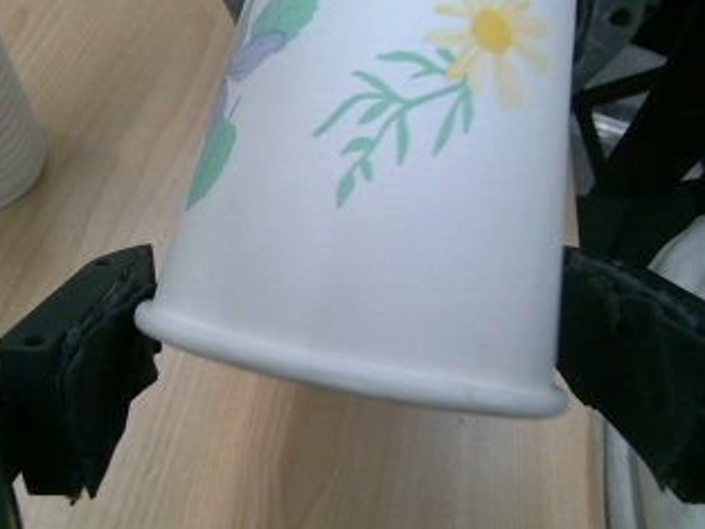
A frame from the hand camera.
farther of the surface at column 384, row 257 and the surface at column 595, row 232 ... the surface at column 595, row 232
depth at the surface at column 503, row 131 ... 6.9 cm
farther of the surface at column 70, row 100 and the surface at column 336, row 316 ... the surface at column 70, row 100
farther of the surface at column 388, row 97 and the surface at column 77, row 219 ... the surface at column 77, row 219
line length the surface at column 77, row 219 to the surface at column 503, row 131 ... 21.3 cm
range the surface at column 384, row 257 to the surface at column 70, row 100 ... 26.1 cm
